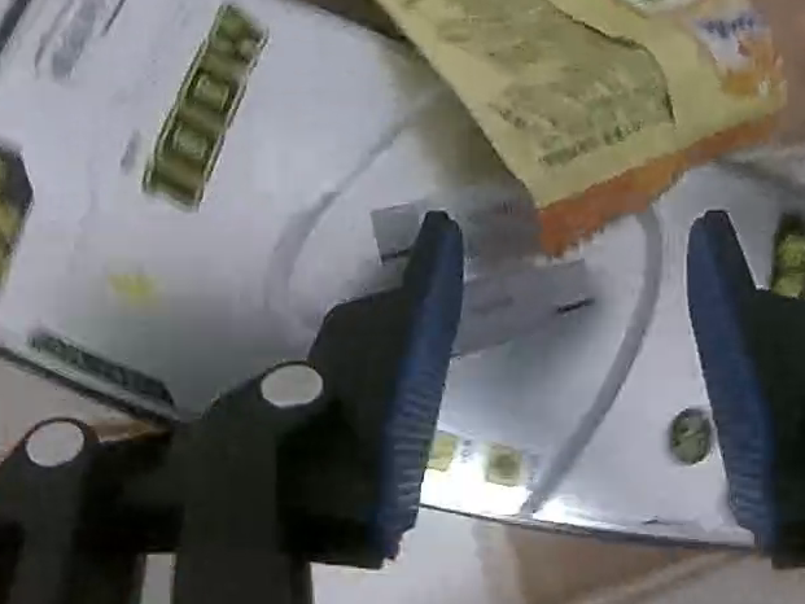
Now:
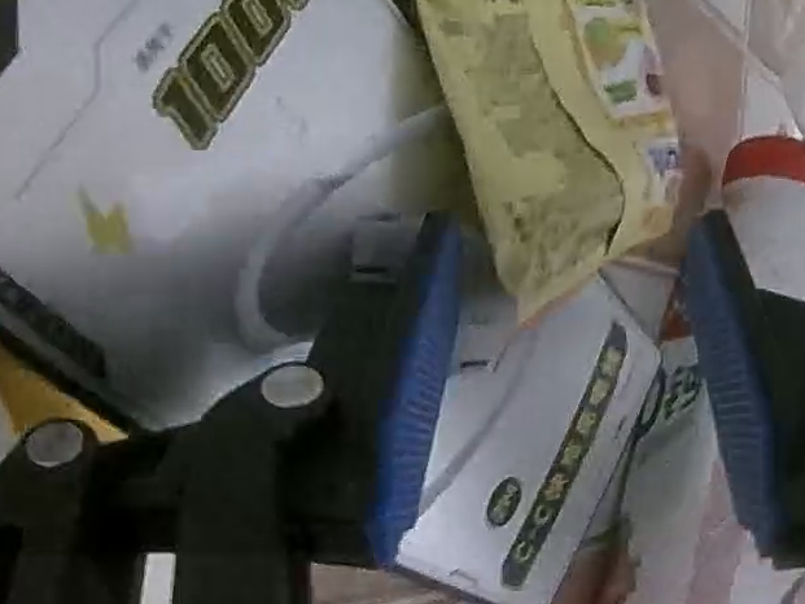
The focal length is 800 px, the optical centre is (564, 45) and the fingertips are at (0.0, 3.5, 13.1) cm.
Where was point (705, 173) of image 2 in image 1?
out of view
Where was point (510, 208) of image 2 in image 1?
[519, 124]
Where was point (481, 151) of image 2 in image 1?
[475, 88]
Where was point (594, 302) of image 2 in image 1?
[742, 200]
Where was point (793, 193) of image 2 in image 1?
out of view
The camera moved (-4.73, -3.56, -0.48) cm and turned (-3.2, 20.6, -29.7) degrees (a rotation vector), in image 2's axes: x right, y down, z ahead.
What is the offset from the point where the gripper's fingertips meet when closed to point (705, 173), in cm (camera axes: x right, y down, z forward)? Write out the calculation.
In image 1: out of view, so can't triangulate
Estimated depth ≈ 28.7 cm
Right of the camera ≈ 5.2 cm
Down from the camera ≈ 4.7 cm
From the fingertips = (right, down, depth) - fingertips = (5.2, 4.7, 28.7) - (0.0, 3.5, 13.1) = (5.2, 1.2, 15.6) cm
Between the fingers? no
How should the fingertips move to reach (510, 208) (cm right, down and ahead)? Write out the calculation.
In image 1: (519, 124)
Lens distortion: small
Without the rotation = (519, 124) rotated by (3.2, -20.6, 29.7) degrees = (199, -28)
Disparity in x = 199 - 510 = -311 px
Pixels from centre = 199 - 564 = -365 px
Depth = (focal length · move right - pixels from centre · move ahead) / disparity = (800 · (-4.73) - (-365) · (-0.48)) / (-311) = (-3784 - 175.2) / (-311) = -3959.2 / (-311) = 12.7 cm
Right of the camera = (x - centre x) · depth / focal length = (510 - 564) · 12.7 / 800 = -0.9 cm
Down from the camera = (y - centre y) · depth / focal length = (208 - 45) · 12.7 / 800 = 2.6 cm
From the fingertips = (right, down, depth) - fingertips = (-0.9, 2.6, 12.7) - (0.0, 3.5, 13.1) = (-0.9, -0.9, -0.4) cm
Between the fingers? yes
